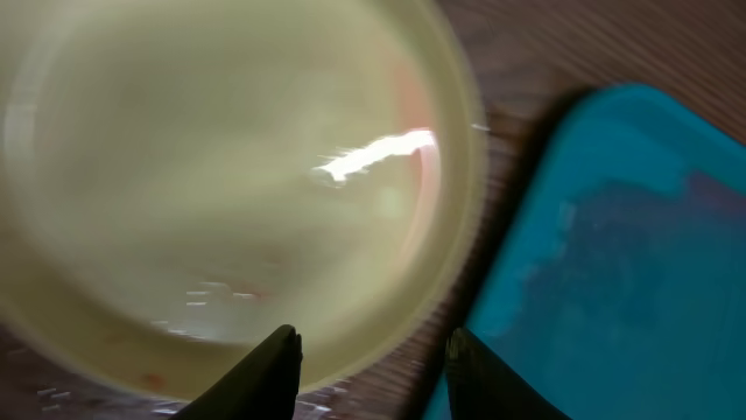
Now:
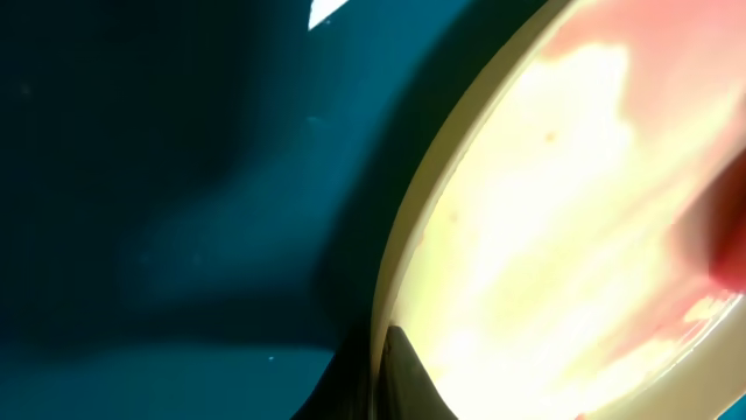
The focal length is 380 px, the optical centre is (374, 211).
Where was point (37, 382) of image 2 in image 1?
[539, 367]
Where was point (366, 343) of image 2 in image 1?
on the gripper
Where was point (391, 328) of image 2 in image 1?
on the gripper
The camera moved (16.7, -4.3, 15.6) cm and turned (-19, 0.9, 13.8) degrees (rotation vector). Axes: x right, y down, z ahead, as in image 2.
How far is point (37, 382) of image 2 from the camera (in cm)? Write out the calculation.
In image 1: (539, 367)
Lens distortion: small
With the camera's turn undone = (539, 367) rotated by (19, -0.9, -13.8) degrees = (538, 194)
Shift in x = 538 - 37 = 501 px
Pixels from centre = 538 - 374 = 164 px
Depth = (focal length * move right - pixels from centre * move ahead) / shift = (380 * 16.7 - 164 * 15.6) / 501 = (6346 - 2558.4) / 501 = 3787.6 / 501 = 7.6 cm
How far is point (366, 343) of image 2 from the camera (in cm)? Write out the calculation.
In image 1: it moves with the camera, so can't triangulate
Estimated depth ≈ 8.6 cm
